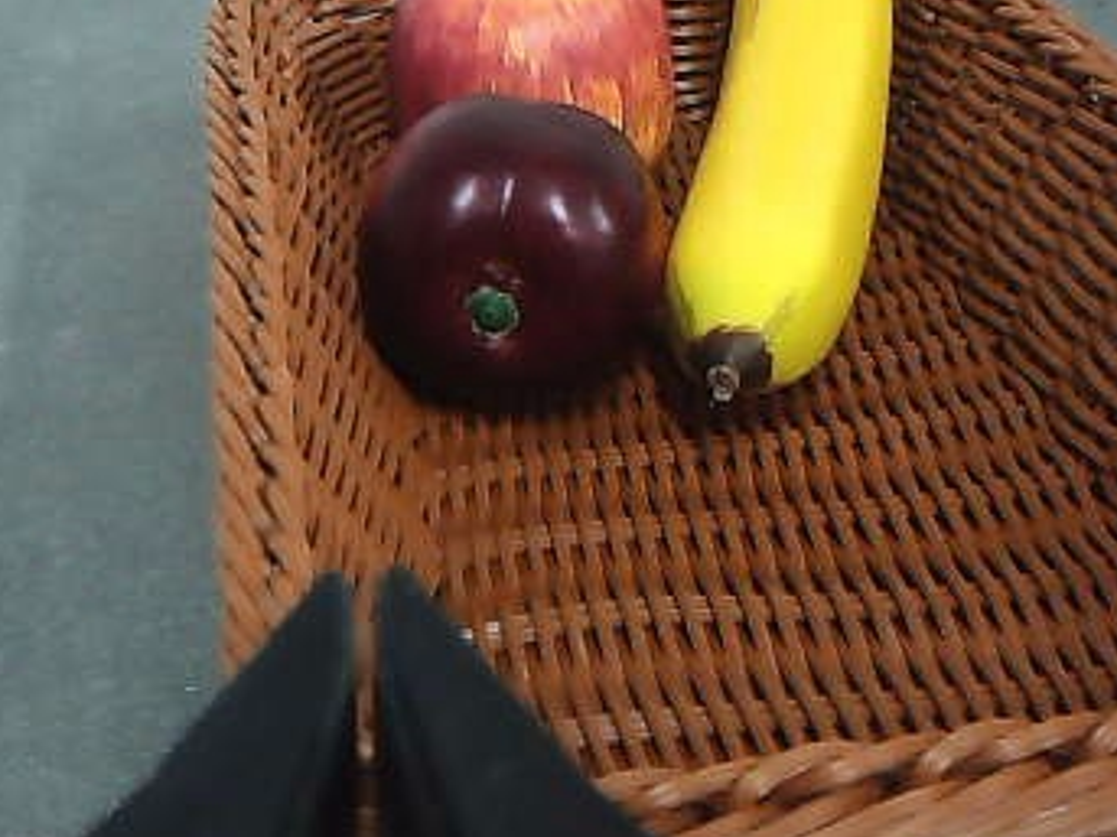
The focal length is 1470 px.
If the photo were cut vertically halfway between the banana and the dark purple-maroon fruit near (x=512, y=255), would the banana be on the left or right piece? Right.
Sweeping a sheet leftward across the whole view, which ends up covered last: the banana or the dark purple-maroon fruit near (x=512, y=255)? The dark purple-maroon fruit.
